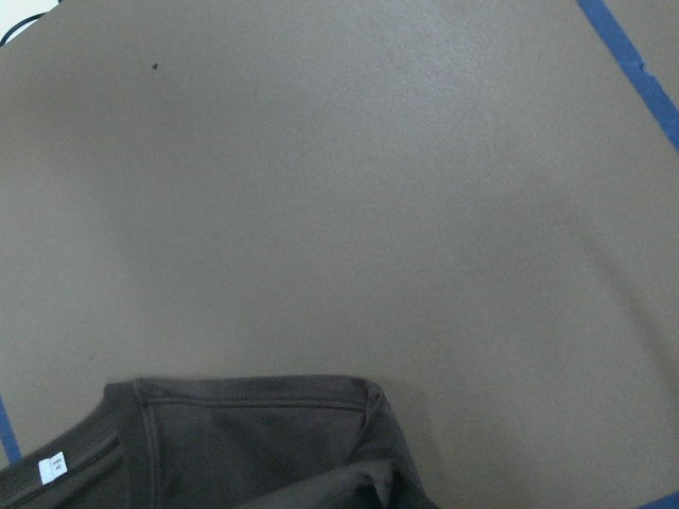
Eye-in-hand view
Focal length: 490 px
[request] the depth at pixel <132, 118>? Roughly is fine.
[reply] I'd say 296 mm.
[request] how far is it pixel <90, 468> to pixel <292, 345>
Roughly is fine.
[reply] Just about 141 mm.
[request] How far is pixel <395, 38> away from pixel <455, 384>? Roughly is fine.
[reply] Around 181 mm, point to point.
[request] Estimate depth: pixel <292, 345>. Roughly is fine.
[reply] Its depth is about 258 mm.
